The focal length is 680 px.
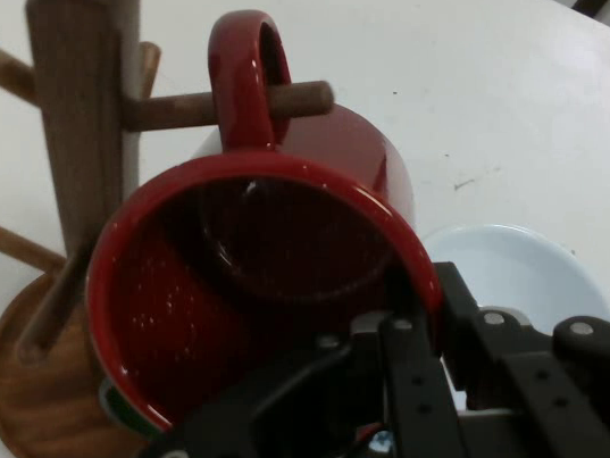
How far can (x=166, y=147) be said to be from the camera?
0.501m

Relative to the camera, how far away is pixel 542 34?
2.125 feet

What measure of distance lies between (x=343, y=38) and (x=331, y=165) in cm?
45.0

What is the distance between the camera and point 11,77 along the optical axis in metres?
0.186

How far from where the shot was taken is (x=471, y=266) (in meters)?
0.438

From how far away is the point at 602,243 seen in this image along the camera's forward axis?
555mm

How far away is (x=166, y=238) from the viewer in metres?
0.214

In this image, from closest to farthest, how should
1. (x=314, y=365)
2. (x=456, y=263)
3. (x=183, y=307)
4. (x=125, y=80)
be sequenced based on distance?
(x=314, y=365), (x=125, y=80), (x=183, y=307), (x=456, y=263)

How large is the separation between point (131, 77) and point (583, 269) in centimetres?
31.9

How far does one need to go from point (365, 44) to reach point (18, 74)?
0.438 meters

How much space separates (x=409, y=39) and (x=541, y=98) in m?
0.128

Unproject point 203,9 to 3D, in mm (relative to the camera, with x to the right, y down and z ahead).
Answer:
(-83, -180, 563)

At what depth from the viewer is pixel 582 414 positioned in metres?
0.108

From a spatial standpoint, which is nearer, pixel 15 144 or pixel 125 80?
pixel 125 80

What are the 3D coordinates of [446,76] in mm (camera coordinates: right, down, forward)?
(123, -132, 594)

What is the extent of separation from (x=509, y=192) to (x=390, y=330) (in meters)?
0.435

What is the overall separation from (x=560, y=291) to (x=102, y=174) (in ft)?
1.019

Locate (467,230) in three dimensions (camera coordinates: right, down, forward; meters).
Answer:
(0.099, 0.001, 0.420)

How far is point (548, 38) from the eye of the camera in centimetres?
64.8

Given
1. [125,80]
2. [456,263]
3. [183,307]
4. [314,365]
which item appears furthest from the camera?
[456,263]

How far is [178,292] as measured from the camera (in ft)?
0.722

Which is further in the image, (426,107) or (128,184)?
(426,107)

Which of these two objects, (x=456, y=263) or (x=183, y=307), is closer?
(x=183, y=307)
